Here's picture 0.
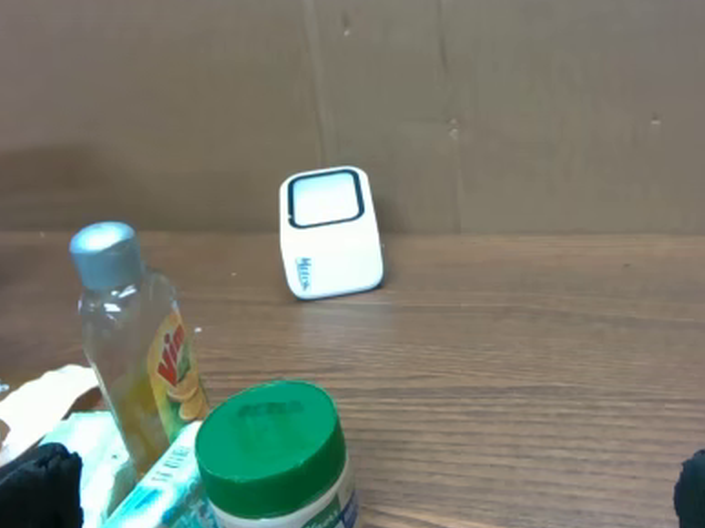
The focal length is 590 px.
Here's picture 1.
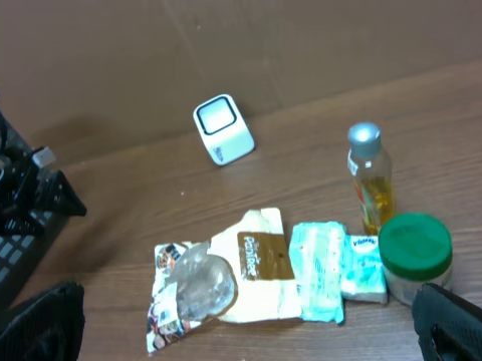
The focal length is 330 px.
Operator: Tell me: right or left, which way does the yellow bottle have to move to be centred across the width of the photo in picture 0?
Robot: right
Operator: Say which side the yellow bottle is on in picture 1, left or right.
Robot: right
